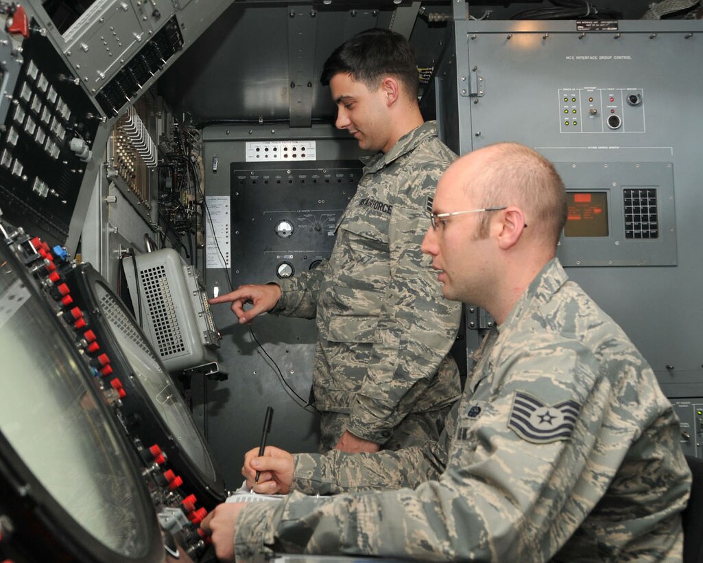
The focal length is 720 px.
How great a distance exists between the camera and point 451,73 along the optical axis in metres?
2.97

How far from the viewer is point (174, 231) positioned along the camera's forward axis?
3.82 metres

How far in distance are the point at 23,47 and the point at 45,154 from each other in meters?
0.29

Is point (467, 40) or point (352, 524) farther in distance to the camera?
point (467, 40)

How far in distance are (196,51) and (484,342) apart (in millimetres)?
2102

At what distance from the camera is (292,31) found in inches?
121

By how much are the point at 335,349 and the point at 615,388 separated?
4.84 feet

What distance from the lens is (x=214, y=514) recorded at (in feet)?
4.41

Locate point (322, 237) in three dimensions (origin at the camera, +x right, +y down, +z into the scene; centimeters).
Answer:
(-16, -24, 395)

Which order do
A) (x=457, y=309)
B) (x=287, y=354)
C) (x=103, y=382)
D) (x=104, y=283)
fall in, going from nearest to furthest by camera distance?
1. (x=103, y=382)
2. (x=104, y=283)
3. (x=457, y=309)
4. (x=287, y=354)

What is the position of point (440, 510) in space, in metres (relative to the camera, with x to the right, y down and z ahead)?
(0.15, 0.37, 1.16)

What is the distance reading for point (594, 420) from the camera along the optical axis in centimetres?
121

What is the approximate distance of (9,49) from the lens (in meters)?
1.62

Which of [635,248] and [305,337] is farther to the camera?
[305,337]

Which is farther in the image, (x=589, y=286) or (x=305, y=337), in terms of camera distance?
(x=305, y=337)

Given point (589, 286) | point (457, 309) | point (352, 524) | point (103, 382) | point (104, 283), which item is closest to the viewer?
point (352, 524)

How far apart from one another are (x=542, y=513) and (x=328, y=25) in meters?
2.45

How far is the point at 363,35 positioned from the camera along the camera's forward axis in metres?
2.81

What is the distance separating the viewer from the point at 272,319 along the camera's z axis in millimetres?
3947

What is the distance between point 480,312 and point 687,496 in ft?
4.65

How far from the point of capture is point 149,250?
10.2 feet

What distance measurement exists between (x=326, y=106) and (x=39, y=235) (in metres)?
2.27

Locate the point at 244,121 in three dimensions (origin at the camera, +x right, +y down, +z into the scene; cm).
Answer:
(-61, -91, 405)
